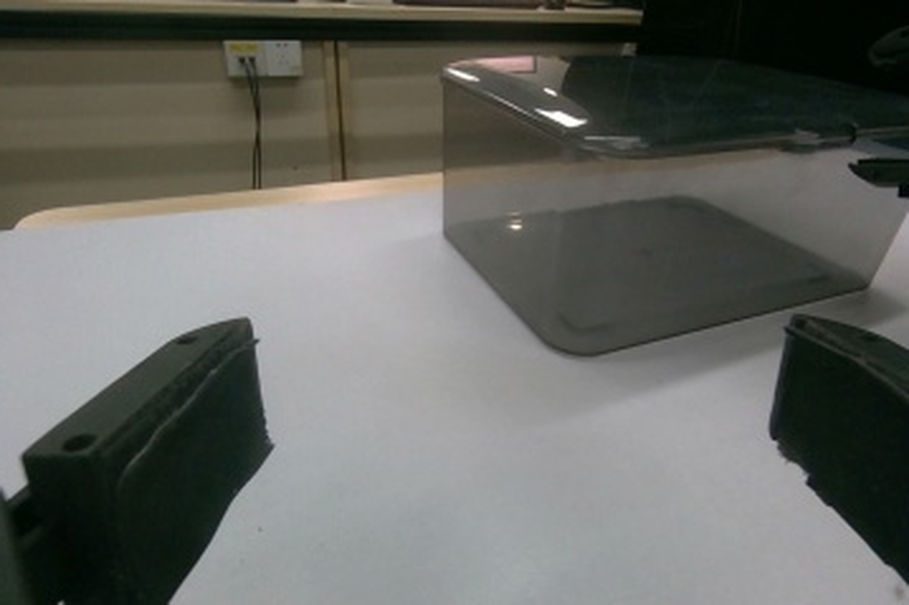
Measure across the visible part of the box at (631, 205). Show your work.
True size ≈ 25.0 cm
Endpoints: (444, 205), (907, 205)
Size in pixels = 907 - 444 = 463 px
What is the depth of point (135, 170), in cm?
128.6
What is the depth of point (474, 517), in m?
0.174
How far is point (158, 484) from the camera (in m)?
0.063
